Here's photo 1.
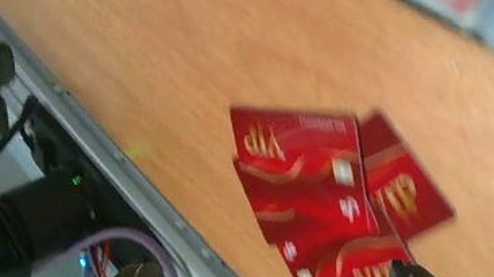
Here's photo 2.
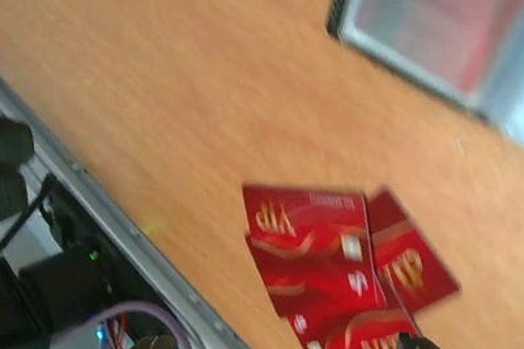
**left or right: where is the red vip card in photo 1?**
right

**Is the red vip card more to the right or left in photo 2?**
right

